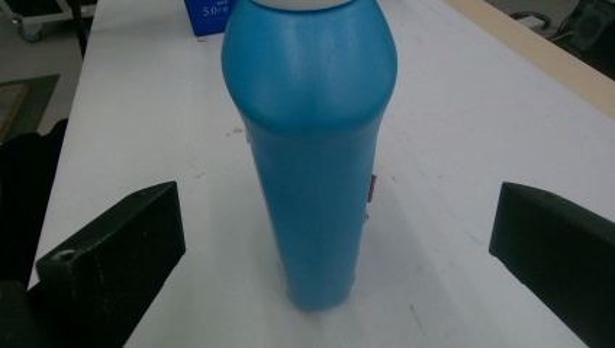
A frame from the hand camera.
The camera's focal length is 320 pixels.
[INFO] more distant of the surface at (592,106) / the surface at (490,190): surface at (592,106)
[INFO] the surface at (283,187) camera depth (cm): 10.1
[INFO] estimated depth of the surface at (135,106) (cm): 33.1
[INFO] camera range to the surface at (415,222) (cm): 23.4
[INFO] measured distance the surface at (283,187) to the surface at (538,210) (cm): 6.9
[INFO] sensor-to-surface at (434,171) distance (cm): 26.4
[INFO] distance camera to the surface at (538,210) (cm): 7.7
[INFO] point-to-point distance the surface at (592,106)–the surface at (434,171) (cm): 19.2
